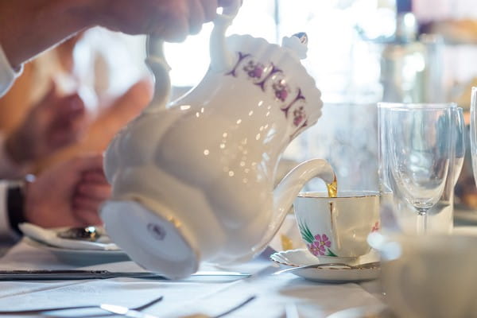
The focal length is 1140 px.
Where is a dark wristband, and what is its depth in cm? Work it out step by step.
Pixel: (15, 207)
Edge pixels: (15, 185), (17, 232)
Size in pixels = sqrt((17 - 15)^2 + (232 - 185)^2) = 47 px
Actual size ≈ 7.6 cm
Distance from the camera = focal length * actual size / size in pixels = 1140 * 7.6 / 47 = 184.3 cm
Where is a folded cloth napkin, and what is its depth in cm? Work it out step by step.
Pixel: (61, 242)
Edge pixels: (18, 226), (118, 249)
Size in pixels = sqrt((118 - 18)^2 + (249 - 226)^2) = 103 px
Actual size ≈ 13.0 cm
Distance from the camera = focal length * actual size / size in pixels = 1140 * 13.0 / 103 = 143.9 cm
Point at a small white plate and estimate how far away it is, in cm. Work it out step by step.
Pixel: (327, 271)
Edge pixels: (272, 260), (378, 274)
Size in pixels = sqrt((378 - 272)^2 + (274 - 260)^2) = 107 px
Actual size ≈ 11.5 cm
Distance from the camera = focal length * actual size / size in pixels = 1140 * 11.5 / 107 = 122.5 cm
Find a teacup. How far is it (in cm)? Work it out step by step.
Pixel: (337, 222)
Edge pixels: (297, 223), (378, 222)
Size in pixels = sqrt((378 - 297)^2 + (223 - 222)^2) = 81 px
Actual size ≈ 9.1 cm
Distance from the camera = focal length * actual size / size in pixels = 1140 * 9.1 / 81 = 128.1 cm
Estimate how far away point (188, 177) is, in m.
1.057
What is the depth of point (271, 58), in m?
1.141
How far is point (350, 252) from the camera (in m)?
1.277
